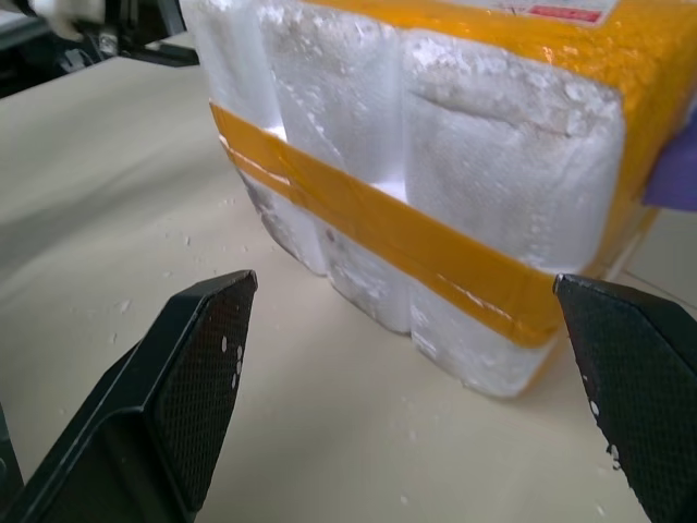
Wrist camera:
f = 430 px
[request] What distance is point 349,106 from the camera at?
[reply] It's about 17.5 centimeters away.
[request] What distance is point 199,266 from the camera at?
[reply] It's about 36.6 centimeters away.
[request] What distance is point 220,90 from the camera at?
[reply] It's about 25.1 centimeters away.
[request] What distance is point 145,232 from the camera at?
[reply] It's about 40.6 centimeters away.
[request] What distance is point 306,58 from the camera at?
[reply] It's about 17.7 centimeters away.
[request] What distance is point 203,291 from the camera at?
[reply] It's about 7.8 centimeters away.
